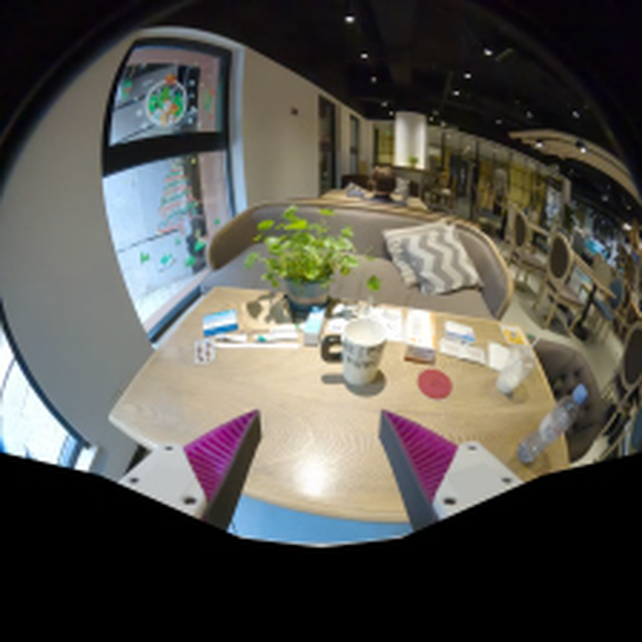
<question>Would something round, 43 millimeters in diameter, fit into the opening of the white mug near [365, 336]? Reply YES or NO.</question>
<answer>YES</answer>
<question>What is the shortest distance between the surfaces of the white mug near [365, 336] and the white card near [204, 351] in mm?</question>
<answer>~286 millimeters</answer>
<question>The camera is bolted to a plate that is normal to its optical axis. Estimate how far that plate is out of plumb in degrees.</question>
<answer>~38°</answer>
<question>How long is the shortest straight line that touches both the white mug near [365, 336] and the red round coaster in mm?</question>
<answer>~112 millimeters</answer>
